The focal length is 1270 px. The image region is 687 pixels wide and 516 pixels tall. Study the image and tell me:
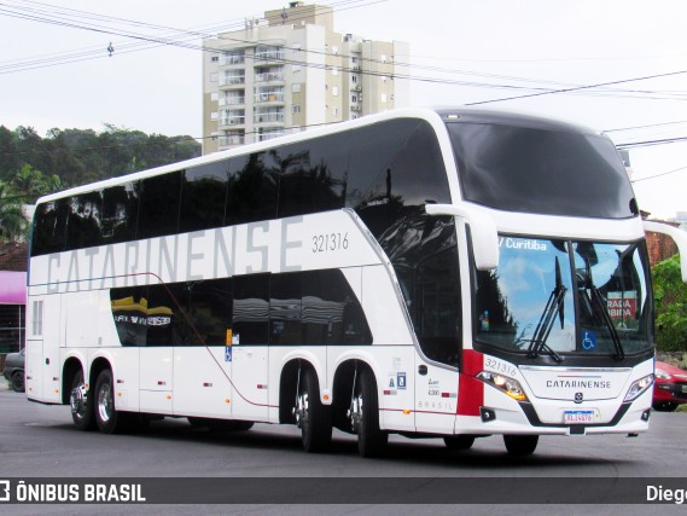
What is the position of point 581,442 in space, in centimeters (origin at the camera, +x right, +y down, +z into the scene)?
(350, 272, 1870)

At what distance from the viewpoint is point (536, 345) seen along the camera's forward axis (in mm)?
14186

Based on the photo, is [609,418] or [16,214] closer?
[609,418]

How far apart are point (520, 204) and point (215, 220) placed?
6064 millimetres

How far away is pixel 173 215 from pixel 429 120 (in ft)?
22.0

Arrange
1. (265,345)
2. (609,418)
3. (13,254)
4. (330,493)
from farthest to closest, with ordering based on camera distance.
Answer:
(13,254) > (265,345) > (609,418) > (330,493)

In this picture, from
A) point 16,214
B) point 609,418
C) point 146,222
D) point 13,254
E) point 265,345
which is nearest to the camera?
point 609,418

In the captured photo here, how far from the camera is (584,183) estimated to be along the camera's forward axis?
1513 cm

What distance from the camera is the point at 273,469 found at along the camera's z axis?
14597 millimetres

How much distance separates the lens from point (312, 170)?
17049 mm

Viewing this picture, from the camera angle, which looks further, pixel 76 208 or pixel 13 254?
pixel 13 254

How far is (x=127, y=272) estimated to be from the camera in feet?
70.8

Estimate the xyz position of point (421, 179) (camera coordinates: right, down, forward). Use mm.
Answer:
(918, -918, 14871)

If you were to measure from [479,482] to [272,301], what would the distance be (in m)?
5.65

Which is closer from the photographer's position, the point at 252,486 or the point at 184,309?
the point at 252,486

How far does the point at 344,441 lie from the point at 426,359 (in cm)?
485

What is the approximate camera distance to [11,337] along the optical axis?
54.6m

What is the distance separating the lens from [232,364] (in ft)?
60.7

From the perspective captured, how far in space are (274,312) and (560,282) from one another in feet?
15.2

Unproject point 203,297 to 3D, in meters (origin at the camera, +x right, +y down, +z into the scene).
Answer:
(-2.13, 0.61, 19.32)

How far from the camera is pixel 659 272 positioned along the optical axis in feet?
136

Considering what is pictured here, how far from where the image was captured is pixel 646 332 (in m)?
15.1

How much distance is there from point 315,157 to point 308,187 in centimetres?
42
